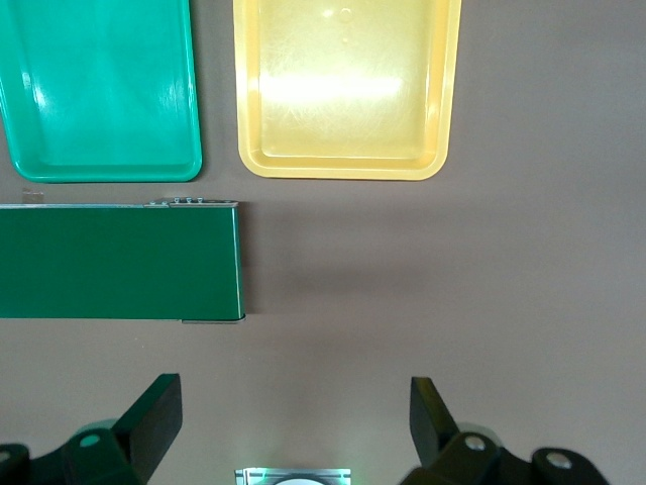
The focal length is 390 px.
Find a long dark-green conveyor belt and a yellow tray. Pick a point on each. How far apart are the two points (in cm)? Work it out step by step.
Long dark-green conveyor belt: pixel (116, 261), depth ≈ 49.7 cm
Yellow tray: pixel (348, 91), depth ≈ 49.9 cm
Difference in the image plane ≈ 36.8 cm
Depth difference = 49.9 - 49.7 = 0.2 cm
Total distance = sqrt(difference in the image plane^2 + depth difference^2) = sqrt(36.8^2 + 0.2^2) = 36.8 cm
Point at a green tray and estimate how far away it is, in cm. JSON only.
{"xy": [101, 91], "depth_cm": 50.6}
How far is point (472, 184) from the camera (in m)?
0.527
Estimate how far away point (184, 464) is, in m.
0.663
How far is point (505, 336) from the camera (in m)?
0.586
